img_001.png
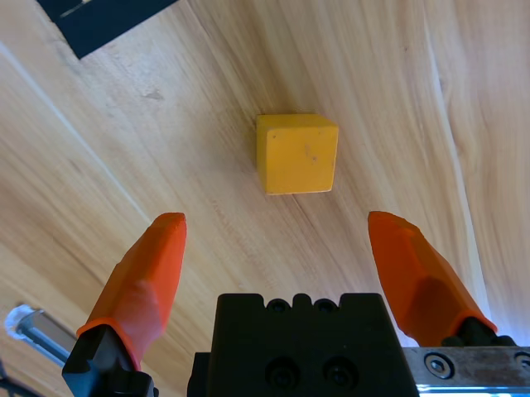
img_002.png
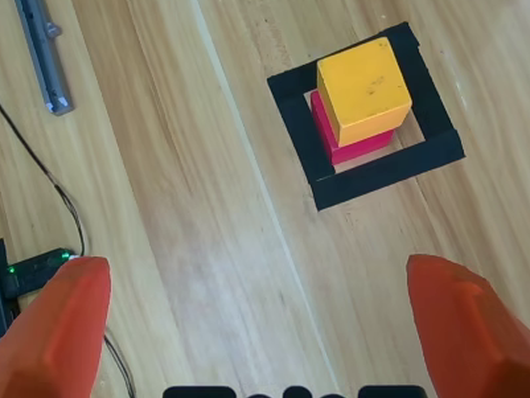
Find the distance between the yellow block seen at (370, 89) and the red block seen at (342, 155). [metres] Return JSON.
{"estimate_m": 0.066}
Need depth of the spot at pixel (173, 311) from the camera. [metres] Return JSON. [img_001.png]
{"estimate_m": 0.267}
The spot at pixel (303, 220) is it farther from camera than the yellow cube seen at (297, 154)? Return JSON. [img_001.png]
{"estimate": true}
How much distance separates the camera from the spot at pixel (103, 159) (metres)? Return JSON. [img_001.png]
{"estimate_m": 0.202}
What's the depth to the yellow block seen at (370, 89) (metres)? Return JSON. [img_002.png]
{"estimate_m": 0.282}
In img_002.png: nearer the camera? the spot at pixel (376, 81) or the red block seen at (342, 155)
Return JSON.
{"estimate": "spot at pixel (376, 81)"}
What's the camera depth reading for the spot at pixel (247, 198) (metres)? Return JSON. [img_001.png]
{"estimate_m": 0.230}
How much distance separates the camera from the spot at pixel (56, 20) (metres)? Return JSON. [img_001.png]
{"estimate_m": 0.166}
